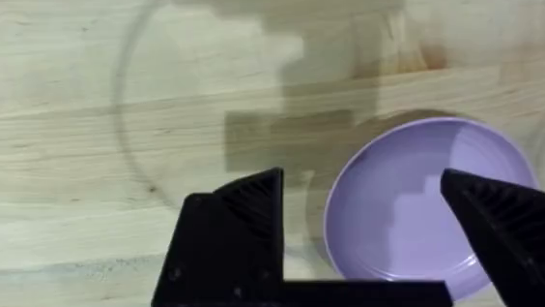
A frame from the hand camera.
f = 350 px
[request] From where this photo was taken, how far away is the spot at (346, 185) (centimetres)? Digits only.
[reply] 29
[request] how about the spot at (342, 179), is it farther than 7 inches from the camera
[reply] Yep
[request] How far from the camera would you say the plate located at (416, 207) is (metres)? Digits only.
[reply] 0.30
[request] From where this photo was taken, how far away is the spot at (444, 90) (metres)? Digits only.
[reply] 0.27
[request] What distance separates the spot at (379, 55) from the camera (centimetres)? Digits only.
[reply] 27
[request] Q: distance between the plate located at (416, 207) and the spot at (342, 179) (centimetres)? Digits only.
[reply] 8
